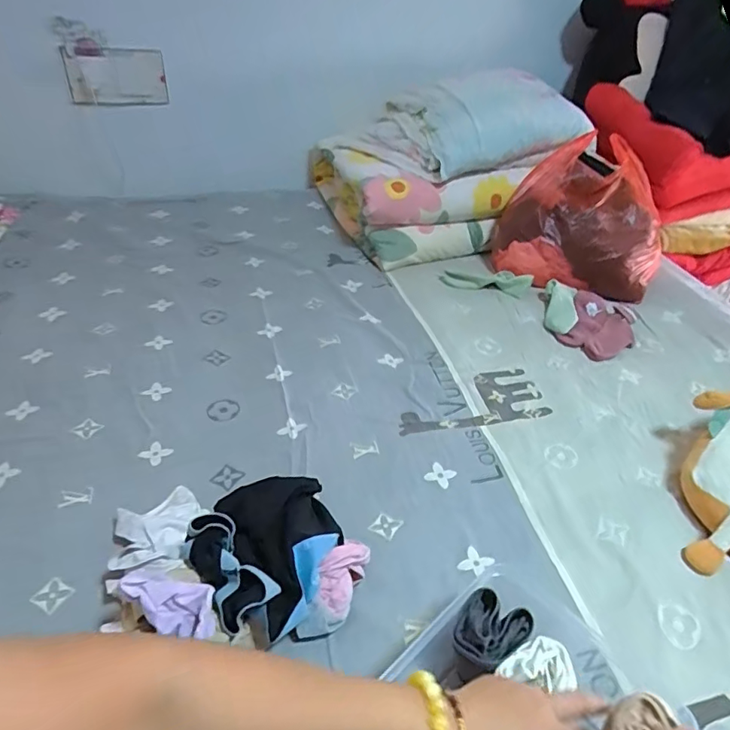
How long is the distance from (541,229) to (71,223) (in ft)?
3.996

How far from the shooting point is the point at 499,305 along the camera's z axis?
1116 millimetres

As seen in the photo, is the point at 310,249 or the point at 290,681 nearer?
the point at 290,681

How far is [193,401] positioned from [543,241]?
780 mm

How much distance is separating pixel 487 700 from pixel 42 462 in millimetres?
724

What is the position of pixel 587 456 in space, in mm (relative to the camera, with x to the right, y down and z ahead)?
(353, 145, 811)

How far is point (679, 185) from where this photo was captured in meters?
1.257

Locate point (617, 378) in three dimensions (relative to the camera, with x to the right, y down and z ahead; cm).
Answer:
(46.9, 2.6, 94.7)

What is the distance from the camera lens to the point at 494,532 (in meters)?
0.713

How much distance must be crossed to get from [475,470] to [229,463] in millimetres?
384

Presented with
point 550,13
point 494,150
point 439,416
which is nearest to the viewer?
point 439,416

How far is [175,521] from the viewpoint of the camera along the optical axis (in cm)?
67.7

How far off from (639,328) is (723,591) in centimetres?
56.8

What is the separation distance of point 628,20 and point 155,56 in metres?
1.236

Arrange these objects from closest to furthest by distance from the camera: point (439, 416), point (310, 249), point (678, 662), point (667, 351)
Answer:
point (678, 662), point (439, 416), point (667, 351), point (310, 249)

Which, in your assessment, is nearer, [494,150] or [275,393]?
[275,393]

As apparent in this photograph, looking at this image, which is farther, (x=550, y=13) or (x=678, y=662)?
(x=550, y=13)

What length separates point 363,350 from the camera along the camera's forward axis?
1.002 meters

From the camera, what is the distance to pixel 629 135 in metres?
1.298

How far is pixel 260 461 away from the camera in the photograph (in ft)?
2.628

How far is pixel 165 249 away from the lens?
52.93 inches

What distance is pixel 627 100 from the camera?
1.351m

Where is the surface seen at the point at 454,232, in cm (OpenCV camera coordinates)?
(21.5, -32.1, 123.3)
